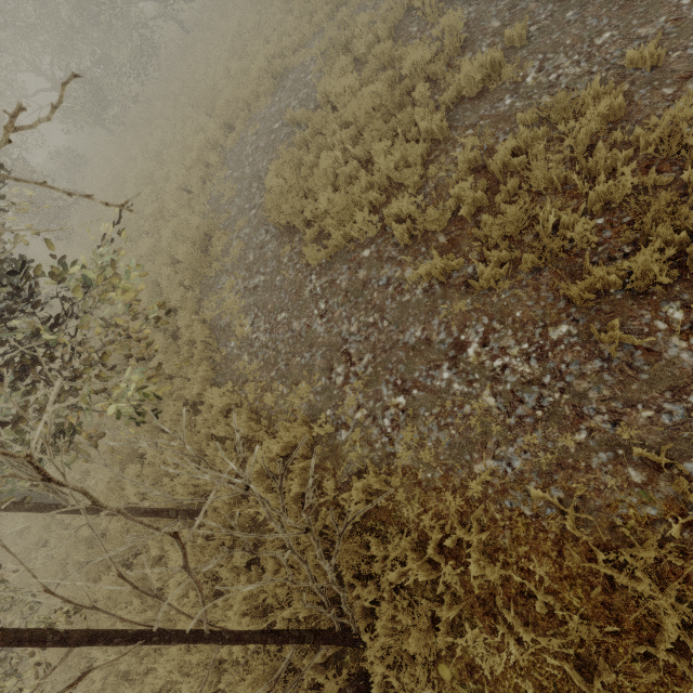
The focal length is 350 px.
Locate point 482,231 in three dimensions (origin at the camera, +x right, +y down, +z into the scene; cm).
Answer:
(198, -168, 506)

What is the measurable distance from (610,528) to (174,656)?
5.89m

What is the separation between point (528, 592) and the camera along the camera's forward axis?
11.5 ft

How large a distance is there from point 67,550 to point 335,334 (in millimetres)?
7769

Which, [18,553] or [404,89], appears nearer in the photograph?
[404,89]

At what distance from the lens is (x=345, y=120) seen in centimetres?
835

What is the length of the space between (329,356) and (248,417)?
1.90m

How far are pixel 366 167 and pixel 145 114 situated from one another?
1826 cm

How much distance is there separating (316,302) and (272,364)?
1.51m

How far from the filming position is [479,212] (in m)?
5.51

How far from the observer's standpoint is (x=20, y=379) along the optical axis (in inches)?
196

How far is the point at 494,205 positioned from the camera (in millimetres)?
5406

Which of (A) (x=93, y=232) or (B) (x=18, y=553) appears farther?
(A) (x=93, y=232)

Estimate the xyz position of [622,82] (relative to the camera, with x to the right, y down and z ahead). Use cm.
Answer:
(396, -379, 498)

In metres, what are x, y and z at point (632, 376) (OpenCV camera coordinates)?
(3.05, 0.32, 3.69)

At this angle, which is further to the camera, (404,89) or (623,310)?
(404,89)

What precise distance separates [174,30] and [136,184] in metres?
18.7

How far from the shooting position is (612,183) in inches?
164

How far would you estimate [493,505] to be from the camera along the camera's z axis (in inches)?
156

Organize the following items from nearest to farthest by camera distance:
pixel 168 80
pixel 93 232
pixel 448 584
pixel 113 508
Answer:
pixel 113 508, pixel 448 584, pixel 93 232, pixel 168 80

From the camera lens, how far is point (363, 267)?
647 centimetres

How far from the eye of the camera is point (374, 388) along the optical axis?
17.7 ft

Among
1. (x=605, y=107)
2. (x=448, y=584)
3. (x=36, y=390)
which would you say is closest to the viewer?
(x=448, y=584)
